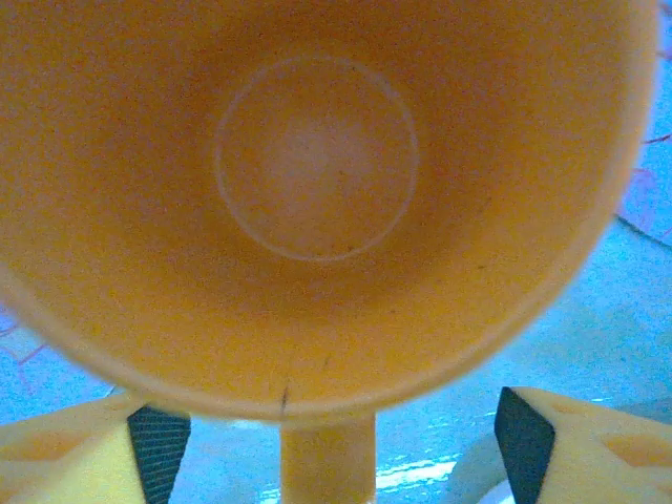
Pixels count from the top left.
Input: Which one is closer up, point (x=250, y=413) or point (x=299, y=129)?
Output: Point (x=250, y=413).
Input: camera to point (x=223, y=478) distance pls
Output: 16.0 cm.
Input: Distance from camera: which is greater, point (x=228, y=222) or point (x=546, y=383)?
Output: Point (x=546, y=383).
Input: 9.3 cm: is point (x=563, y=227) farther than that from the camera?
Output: No.
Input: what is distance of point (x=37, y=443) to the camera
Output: 7.0 cm.
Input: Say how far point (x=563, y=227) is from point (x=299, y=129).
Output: 10.4 cm.
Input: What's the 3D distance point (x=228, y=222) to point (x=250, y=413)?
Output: 9.5 cm.
